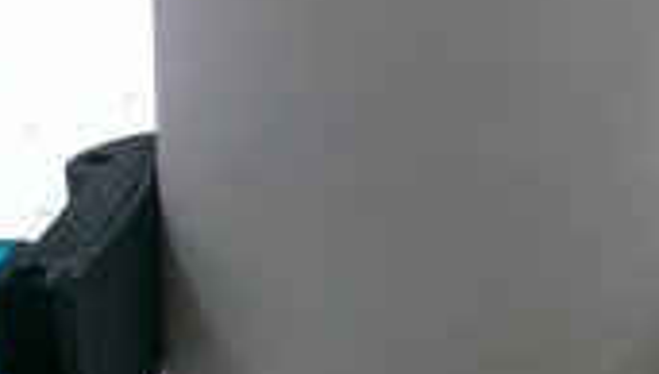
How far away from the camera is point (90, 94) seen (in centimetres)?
35.0

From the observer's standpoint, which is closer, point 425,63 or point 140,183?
point 425,63

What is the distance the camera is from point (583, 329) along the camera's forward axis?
0.074m

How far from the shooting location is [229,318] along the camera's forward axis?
0.265ft

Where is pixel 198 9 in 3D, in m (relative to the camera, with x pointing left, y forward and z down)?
(0.012, 0.074, -0.016)

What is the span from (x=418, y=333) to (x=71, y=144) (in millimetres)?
268

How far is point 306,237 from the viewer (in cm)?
7.3

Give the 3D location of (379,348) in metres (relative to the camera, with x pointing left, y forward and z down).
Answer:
(-0.004, 0.073, 0.014)

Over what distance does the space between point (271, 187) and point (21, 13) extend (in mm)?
384

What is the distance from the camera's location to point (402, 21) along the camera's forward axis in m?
0.064

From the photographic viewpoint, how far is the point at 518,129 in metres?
0.066

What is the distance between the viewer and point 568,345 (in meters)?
0.074

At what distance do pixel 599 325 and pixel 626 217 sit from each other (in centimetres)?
1.0

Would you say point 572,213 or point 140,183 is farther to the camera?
point 140,183

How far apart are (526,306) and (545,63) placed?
0.069ft

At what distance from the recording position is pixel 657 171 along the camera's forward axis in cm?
7.2

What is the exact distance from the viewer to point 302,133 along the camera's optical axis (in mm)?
70

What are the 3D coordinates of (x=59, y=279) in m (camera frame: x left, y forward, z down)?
(0.023, 0.071, 0.008)

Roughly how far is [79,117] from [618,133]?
0.963 feet
